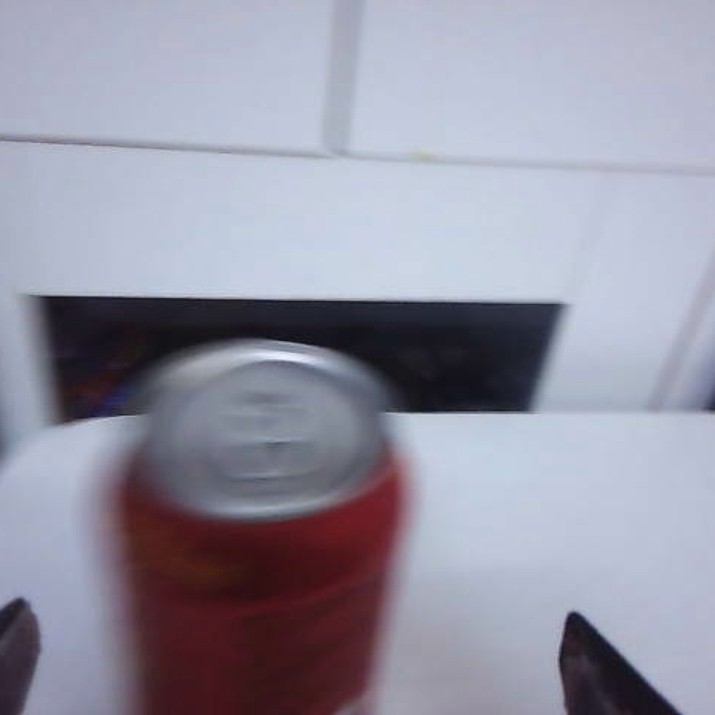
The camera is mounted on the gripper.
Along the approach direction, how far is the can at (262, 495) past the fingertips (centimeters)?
3.3

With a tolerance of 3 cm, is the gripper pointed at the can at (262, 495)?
Yes.

